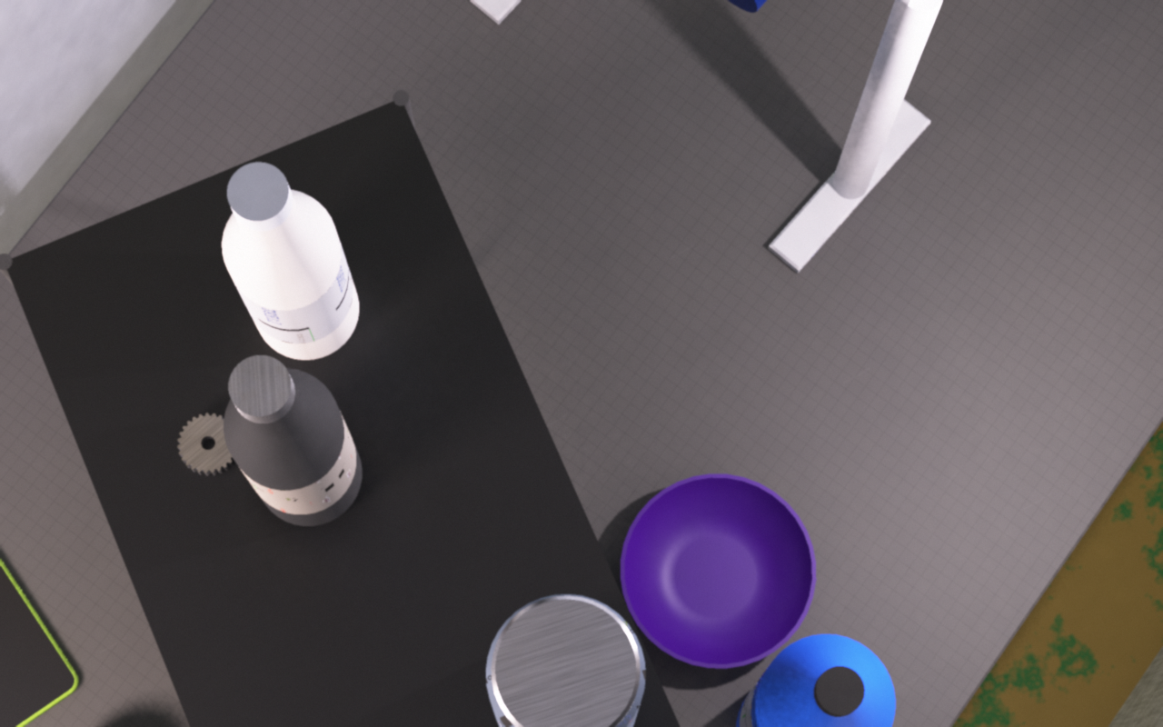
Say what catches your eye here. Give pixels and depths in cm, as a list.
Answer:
- jar (565,666): 123.2 cm
- bowl (718,571): 185.3 cm

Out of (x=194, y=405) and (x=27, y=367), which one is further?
(x=27, y=367)

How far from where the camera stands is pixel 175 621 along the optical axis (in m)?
1.388

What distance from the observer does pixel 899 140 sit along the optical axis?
192.1 cm

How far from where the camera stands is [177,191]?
144.5 cm

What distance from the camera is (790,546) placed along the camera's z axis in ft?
6.039

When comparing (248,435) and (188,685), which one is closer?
(248,435)

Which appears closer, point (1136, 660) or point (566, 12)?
point (566, 12)

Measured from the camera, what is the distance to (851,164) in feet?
6.011

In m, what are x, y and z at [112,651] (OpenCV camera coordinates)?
(-0.348, 0.213, 1.841)

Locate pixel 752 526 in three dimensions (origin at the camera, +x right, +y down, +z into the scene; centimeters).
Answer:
(12.8, 12.2, 185.6)

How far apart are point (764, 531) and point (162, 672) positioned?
459 mm

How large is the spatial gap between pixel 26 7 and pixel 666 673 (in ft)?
2.188

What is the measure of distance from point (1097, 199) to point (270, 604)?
2.711 feet

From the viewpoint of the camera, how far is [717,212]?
192.0 centimetres

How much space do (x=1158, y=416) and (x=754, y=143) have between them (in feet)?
1.224

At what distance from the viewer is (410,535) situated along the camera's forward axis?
4.592 feet

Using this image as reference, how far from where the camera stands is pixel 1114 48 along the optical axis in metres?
1.952
